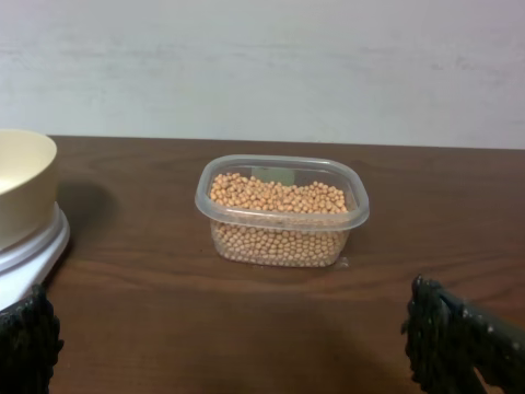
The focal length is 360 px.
Tell me if the tool tip is pointed at the beans at (278, 197) with no more than 41 millimeters of miss. (yes/no) no
